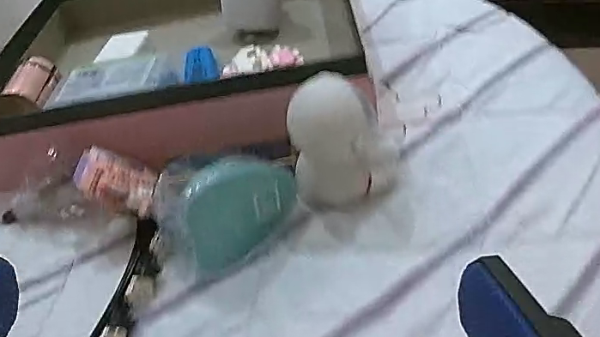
Query: With the white figurine as the goal, is the required motion of the teal case at (237, 214) to the left or to the right in the image?
Result: right
Query: Can you confirm whether the white figurine is narrower than 9 cm? Reply YES or NO.
Result: YES
Query: To get the teal case at (237, 214) onto the white figurine, is the required image direction down or up?
Result: up
